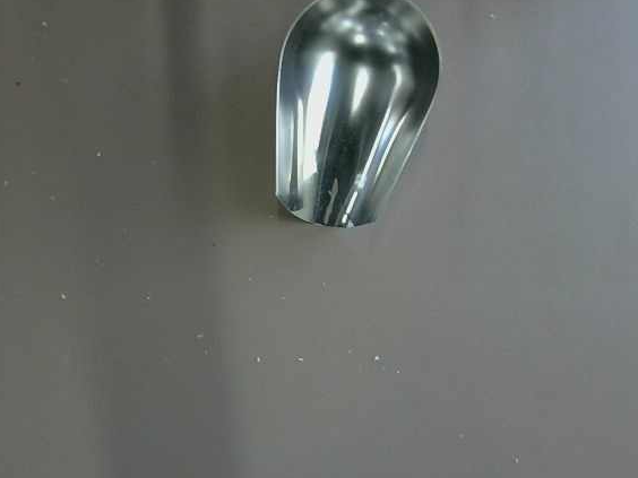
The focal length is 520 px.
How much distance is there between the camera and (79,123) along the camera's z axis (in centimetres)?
34.3

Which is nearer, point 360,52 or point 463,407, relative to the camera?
point 360,52

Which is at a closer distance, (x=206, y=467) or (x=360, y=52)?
(x=360, y=52)

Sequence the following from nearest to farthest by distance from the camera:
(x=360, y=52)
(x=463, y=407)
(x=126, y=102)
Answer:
(x=360, y=52), (x=126, y=102), (x=463, y=407)

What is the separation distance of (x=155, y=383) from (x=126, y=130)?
6.78 inches

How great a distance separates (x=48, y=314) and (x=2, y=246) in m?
0.055

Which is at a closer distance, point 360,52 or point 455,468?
point 360,52

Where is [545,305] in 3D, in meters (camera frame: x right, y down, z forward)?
(0.156, 0.046, 0.366)

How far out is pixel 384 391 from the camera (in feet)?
1.192

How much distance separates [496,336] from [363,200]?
0.439 feet

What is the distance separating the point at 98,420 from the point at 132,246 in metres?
0.121

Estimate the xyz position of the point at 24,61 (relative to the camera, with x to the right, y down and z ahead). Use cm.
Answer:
(-19.6, -11.8, 33.9)

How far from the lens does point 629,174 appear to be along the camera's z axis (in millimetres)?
363

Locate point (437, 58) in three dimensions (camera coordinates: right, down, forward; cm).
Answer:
(7.0, -10.8, 31.1)

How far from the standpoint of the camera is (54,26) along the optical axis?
1.111 ft

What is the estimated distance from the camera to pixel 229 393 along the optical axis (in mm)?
358

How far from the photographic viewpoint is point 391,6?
306 mm

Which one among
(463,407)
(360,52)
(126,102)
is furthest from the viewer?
(463,407)

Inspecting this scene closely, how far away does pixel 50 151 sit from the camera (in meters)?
0.343

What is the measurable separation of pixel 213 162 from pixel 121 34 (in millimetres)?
104

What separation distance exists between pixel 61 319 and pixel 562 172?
35.5 cm

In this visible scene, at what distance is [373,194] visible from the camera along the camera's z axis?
0.335m

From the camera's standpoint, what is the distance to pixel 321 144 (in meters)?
0.330
